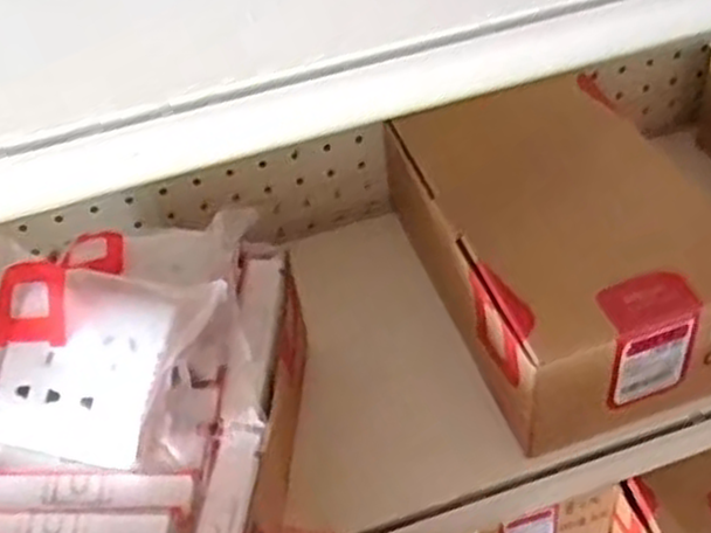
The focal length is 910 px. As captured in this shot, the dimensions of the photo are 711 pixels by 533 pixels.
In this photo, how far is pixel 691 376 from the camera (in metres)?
0.561

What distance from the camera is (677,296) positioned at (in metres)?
0.512

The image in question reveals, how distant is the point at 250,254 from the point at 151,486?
6.49 inches

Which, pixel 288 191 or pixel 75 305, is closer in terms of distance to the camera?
pixel 75 305

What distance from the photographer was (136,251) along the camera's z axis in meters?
0.560

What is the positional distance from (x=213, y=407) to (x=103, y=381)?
0.061 meters

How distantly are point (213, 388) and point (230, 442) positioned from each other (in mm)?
42

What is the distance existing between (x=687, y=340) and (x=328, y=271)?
0.296 m

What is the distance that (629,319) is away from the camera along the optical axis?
51.0cm

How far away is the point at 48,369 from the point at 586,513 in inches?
20.10

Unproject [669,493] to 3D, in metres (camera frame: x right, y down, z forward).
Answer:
(0.270, 0.196, 0.771)

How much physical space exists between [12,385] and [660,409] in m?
0.389

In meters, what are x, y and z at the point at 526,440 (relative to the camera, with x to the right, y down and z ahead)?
(0.105, 0.107, 0.555)

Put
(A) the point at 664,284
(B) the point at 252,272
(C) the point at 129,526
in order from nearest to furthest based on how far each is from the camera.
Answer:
(C) the point at 129,526 → (A) the point at 664,284 → (B) the point at 252,272

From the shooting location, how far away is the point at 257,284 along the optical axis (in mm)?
562

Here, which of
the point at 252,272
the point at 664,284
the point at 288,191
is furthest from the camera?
the point at 288,191

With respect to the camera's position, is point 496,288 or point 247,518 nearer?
point 247,518

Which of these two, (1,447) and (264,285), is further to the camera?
(264,285)

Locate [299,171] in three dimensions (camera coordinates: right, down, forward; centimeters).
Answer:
(-4.2, -7.3, 70.0)

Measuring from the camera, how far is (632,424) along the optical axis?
584mm

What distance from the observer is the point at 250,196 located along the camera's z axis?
2.296 ft

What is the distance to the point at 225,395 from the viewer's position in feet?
1.655

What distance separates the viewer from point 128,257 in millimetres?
557
